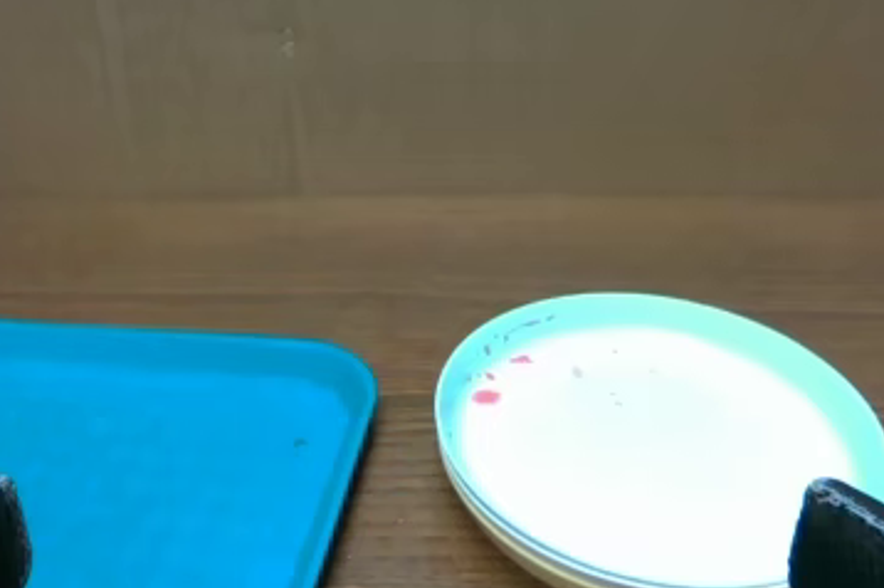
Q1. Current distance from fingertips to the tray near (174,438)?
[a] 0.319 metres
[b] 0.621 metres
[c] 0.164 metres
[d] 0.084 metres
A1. [a] 0.319 metres

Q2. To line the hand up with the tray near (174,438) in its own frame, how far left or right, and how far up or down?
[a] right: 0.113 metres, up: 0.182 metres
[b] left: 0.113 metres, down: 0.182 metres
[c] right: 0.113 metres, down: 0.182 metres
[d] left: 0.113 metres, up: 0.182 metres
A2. [b] left: 0.113 metres, down: 0.182 metres

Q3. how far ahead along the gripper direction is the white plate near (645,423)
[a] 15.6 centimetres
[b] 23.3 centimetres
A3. [b] 23.3 centimetres

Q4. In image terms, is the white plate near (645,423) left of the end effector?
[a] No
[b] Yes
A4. [a] No

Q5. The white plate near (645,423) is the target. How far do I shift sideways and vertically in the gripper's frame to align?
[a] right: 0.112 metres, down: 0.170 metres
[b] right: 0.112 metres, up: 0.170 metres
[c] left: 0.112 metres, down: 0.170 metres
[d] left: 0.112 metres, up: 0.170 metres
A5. [a] right: 0.112 metres, down: 0.170 metres

